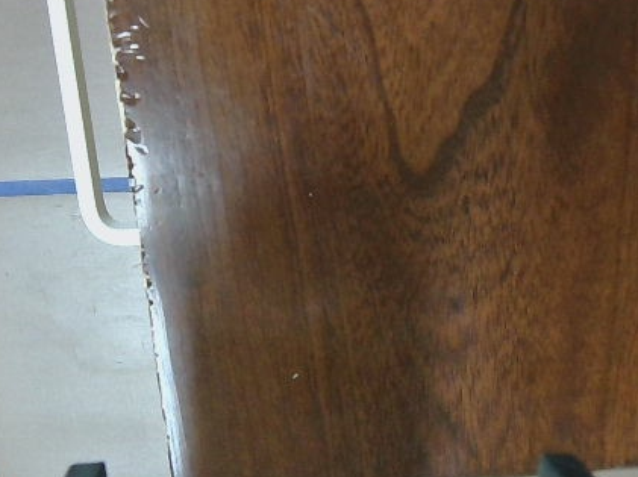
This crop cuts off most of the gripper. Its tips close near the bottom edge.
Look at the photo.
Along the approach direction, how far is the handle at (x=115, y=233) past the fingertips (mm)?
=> 151 mm.
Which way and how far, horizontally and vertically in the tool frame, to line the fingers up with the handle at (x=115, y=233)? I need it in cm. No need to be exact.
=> Go 8 cm left and 4 cm up.
